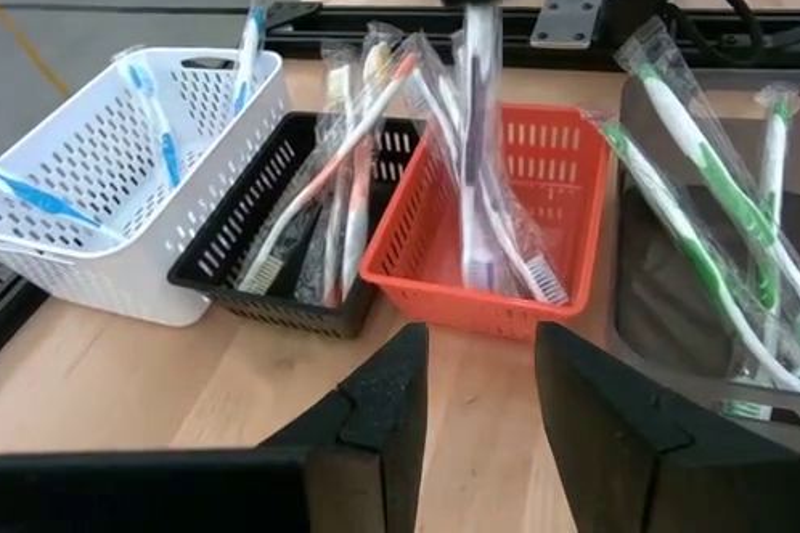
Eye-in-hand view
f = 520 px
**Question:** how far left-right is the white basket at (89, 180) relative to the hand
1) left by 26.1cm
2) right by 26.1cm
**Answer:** 1

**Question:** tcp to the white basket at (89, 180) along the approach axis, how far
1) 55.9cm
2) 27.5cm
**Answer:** 2

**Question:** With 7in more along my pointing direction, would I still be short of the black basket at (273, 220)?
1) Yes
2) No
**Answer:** 1

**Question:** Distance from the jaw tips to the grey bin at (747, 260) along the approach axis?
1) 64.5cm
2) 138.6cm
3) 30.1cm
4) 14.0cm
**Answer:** 4

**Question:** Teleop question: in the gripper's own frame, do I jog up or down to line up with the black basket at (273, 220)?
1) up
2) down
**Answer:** 2

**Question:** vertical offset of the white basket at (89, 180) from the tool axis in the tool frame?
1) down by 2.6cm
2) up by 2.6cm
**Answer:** 1

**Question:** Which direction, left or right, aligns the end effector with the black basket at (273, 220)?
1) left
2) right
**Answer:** 1

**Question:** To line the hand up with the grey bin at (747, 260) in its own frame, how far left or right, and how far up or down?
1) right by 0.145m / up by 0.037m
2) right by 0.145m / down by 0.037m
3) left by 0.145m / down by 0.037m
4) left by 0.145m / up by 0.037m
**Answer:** 2

